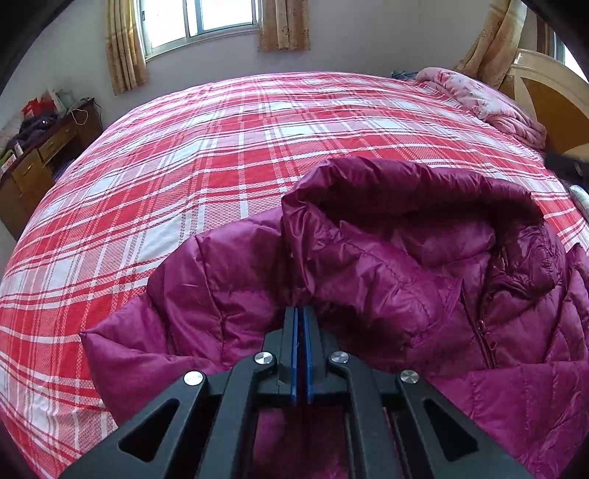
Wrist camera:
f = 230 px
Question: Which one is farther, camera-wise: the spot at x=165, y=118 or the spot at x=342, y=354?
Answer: The spot at x=165, y=118 is the farther one.

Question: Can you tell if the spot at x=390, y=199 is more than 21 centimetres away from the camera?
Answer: No

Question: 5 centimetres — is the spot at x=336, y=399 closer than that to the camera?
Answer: No

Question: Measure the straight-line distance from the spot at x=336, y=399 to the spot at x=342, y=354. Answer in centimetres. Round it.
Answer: My estimate is 2 centimetres.

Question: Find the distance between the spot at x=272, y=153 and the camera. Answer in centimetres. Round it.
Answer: Estimated at 26 centimetres.

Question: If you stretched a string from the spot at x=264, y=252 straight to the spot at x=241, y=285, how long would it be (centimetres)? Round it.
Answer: My estimate is 2 centimetres.

